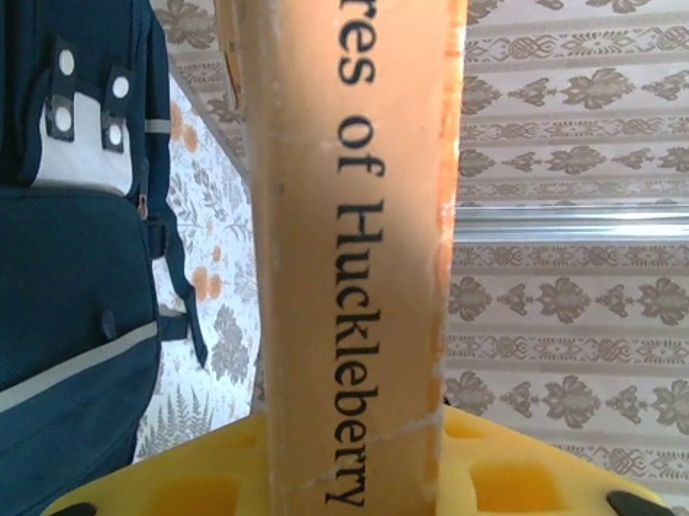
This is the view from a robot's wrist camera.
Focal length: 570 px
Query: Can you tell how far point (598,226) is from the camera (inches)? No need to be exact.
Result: 32 inches
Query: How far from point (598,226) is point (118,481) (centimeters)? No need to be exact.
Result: 85 centimeters
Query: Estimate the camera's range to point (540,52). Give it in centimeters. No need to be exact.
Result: 55 centimeters
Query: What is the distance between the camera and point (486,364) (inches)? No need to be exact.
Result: 31 inches
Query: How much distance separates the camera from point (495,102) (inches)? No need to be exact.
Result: 25 inches
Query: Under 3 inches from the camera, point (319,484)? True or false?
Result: True
